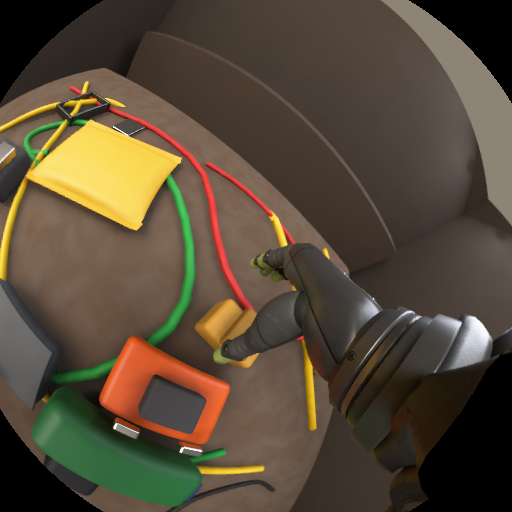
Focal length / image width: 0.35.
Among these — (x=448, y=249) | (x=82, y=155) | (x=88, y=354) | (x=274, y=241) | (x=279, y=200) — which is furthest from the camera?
(x=448, y=249)

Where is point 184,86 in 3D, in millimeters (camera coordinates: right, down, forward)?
(-551, -1306, 863)

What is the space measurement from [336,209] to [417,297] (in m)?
1.105

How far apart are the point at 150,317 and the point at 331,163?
1302 mm

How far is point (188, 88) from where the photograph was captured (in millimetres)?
875

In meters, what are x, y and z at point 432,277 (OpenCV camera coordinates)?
(1.606, 0.196, 1.062)

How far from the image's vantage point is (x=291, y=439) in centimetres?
23.0

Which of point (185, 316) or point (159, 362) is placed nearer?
point (159, 362)

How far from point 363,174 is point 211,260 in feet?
5.186

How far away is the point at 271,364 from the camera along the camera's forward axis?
0.286 metres

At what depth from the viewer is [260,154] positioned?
1.184m

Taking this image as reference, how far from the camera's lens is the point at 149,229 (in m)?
0.244

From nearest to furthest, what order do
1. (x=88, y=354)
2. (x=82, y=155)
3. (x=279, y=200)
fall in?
(x=88, y=354) → (x=82, y=155) → (x=279, y=200)

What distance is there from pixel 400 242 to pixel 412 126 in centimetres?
123.9

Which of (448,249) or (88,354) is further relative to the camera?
(448,249)

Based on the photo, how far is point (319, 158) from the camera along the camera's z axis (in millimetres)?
1063

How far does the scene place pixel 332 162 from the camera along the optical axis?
1048 mm

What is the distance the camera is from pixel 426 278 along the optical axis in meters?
1.117

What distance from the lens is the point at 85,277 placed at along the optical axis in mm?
159

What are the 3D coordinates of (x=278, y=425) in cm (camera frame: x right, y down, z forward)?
(4.3, 32.5, 23.4)

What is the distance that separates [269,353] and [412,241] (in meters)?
2.099

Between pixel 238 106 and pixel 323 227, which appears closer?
pixel 238 106

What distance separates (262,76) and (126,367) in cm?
174.9
